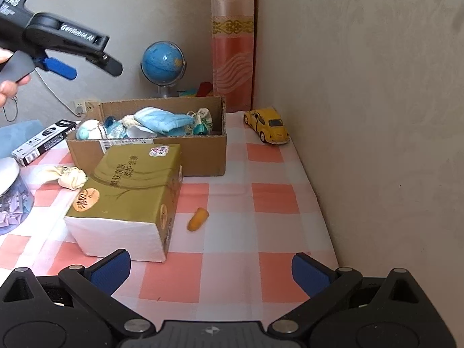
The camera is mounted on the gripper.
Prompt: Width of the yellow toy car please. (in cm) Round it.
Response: 5

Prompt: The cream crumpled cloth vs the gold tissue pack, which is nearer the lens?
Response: gold tissue pack

